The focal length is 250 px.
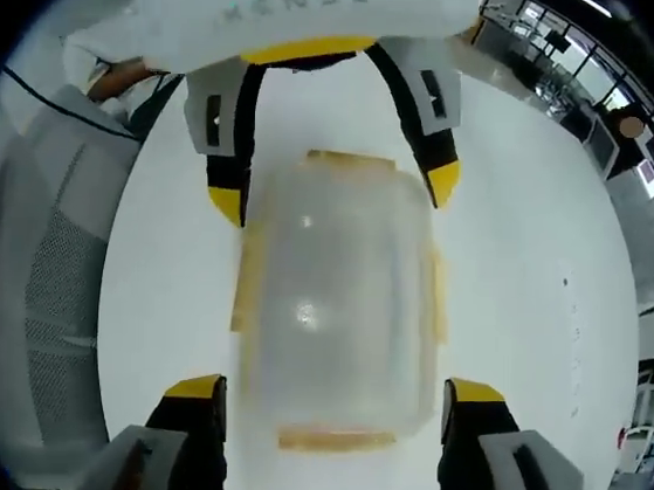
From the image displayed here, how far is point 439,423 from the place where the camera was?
0.154 m

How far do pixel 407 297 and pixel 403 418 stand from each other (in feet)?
0.341

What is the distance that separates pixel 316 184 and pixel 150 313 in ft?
0.653

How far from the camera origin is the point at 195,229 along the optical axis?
0.207 metres

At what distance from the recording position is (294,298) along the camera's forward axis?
0.625ft

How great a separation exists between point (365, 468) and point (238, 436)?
0.353 feet

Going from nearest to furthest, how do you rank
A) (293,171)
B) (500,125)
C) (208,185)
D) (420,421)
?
(208,185), (420,421), (293,171), (500,125)

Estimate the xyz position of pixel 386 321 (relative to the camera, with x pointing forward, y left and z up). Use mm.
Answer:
(188, -48, -61)

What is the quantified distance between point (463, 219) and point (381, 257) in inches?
4.29

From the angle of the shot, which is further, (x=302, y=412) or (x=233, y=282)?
(x=233, y=282)

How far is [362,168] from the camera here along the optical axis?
0.806 ft

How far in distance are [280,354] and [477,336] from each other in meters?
0.177

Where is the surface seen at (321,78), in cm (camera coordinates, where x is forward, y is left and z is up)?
(31.6, 1.0, 25.6)

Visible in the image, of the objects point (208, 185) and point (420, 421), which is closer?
point (208, 185)

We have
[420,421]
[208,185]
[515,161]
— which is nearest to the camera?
[208,185]

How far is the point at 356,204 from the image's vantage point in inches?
8.98

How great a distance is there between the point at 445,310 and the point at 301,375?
5.29 inches

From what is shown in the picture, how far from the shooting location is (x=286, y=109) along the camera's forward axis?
0.279 m

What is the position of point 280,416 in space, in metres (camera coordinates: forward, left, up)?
(0.153, 0.037, -0.131)

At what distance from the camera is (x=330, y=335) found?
0.181 m

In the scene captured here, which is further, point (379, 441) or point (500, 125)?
point (500, 125)

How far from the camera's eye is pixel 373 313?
0.190 m

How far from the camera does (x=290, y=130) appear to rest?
10.33 inches
